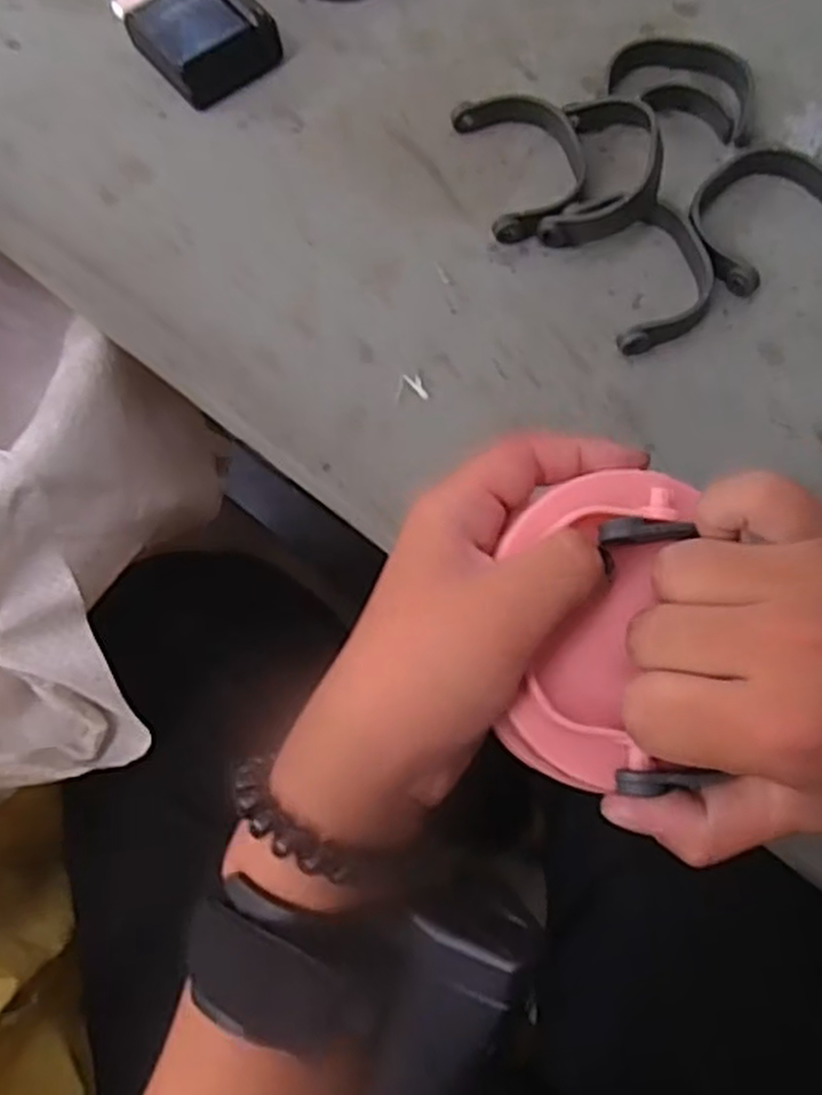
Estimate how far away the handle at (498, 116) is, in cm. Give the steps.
Endpoints: (485, 100), (536, 236)
True size: about 6.8 cm
Size in pixels = sqrt((536 - 485)^2 + (236 - 100)^2) = 145 px
Focal length: about 810 px
Depth = focal length * true size / size in pixels = 810 * 6.8 / 145 = 38.0 cm
